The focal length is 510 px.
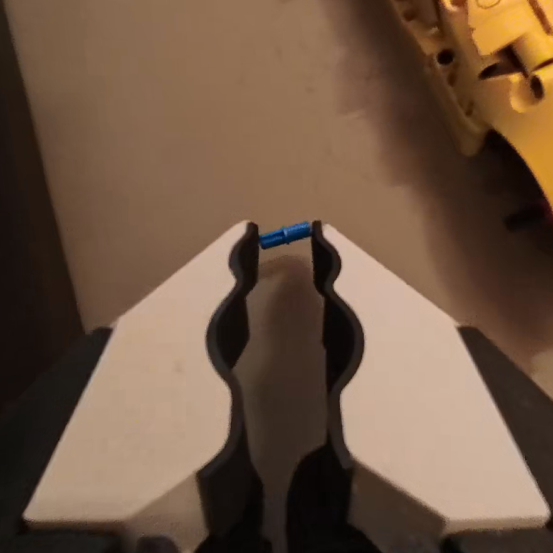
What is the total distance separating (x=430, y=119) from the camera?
16.8 centimetres

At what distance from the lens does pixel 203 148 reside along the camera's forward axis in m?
0.180

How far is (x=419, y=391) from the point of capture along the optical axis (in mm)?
80

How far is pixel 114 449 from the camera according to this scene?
0.073 meters

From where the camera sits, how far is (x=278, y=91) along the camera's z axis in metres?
0.179

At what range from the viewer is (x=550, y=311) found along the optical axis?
150 millimetres

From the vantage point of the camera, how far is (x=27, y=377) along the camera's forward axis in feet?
0.513

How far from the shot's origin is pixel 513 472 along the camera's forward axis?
68 millimetres
